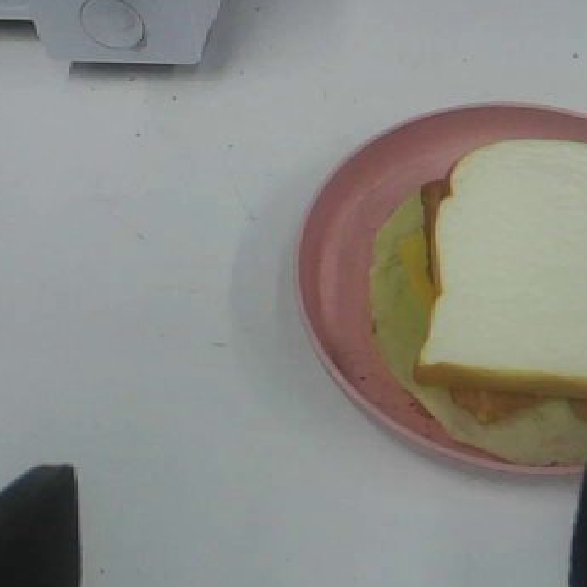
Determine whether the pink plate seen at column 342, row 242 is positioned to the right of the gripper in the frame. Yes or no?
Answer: Yes
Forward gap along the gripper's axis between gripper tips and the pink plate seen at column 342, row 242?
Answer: Roughly 0.317 m
